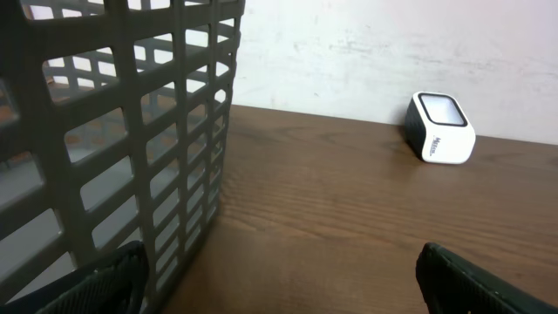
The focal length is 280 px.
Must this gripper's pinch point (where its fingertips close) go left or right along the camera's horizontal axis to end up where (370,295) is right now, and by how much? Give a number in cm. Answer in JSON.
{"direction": "right", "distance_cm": 8.7}

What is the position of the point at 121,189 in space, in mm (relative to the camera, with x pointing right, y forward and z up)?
(-73, 129, -15)

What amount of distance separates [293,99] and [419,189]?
0.31m

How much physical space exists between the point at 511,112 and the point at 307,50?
43.6cm

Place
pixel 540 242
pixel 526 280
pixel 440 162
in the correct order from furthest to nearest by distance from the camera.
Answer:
pixel 440 162
pixel 540 242
pixel 526 280

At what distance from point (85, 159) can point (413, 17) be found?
1.854ft

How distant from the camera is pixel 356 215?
36.1 centimetres

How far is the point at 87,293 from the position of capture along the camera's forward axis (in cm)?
7.0

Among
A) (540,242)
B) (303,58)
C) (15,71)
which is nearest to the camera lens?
(15,71)

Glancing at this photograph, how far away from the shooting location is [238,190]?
37.6 centimetres

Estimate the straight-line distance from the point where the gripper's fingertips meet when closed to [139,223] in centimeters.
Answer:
9.4

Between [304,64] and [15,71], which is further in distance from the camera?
[304,64]

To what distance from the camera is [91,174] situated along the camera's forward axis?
0.357ft

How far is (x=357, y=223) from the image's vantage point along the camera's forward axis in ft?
1.14

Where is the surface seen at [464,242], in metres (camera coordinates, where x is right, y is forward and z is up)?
(0.224, 0.341, -0.102)

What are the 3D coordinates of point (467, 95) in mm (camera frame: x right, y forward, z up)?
(376, 563, 125)

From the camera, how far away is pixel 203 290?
0.830 ft

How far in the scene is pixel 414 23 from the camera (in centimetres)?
50.8

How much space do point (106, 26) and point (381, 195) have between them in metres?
0.38

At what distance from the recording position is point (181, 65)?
0.479 feet

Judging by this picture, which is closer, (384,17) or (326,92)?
(384,17)

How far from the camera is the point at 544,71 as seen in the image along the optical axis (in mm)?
525

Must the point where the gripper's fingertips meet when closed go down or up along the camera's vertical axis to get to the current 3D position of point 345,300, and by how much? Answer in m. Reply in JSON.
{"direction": "down", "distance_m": 0.099}

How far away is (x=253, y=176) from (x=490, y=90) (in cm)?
50.2

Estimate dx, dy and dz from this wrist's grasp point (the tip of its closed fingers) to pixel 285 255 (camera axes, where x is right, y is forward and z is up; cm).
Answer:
(0.7, 20.1, -6.9)

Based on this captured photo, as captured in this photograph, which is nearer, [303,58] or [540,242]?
[540,242]

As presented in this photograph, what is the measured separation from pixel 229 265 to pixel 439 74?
52.5 centimetres
